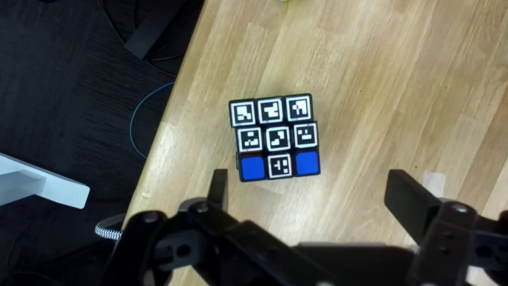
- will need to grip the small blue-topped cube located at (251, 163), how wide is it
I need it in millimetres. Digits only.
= 18
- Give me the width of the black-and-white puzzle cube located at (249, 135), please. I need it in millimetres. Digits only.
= 17
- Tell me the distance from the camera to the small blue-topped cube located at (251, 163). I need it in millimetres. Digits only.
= 195
